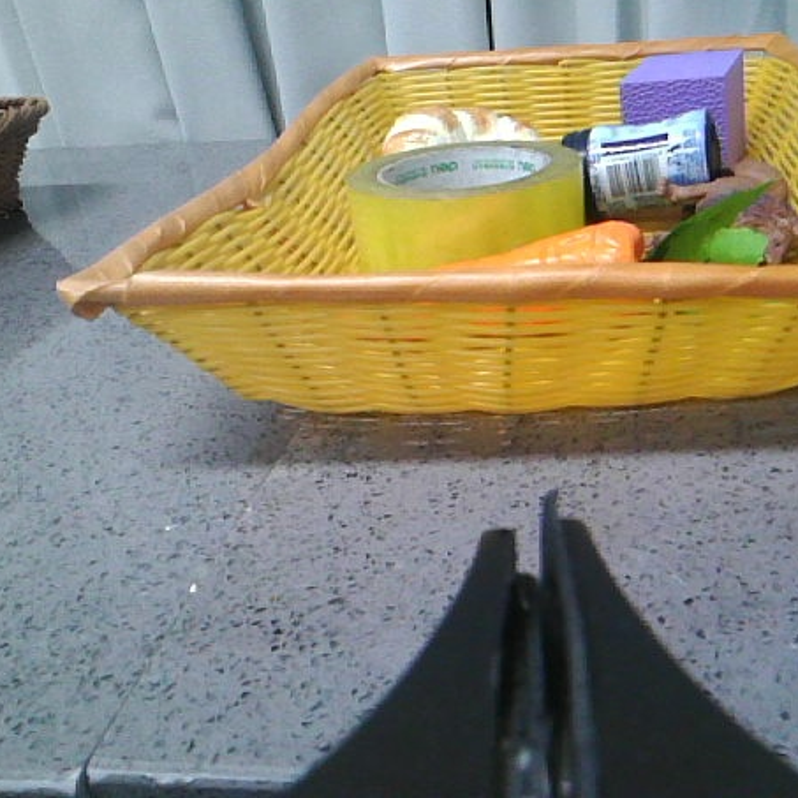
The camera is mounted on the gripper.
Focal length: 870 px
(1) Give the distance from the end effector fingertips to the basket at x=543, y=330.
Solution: Estimated at 6.0 in.
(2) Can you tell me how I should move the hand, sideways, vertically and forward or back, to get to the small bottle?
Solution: To get to the small bottle: 2.2 in right, 0.4 in up and 13.6 in forward.
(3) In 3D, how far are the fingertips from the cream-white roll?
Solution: That's about 16.7 in.
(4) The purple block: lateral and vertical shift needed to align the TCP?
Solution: Move the gripper 3.3 in right and 1.6 in up.
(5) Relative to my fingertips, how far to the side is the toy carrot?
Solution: I'd say 0.3 in right.
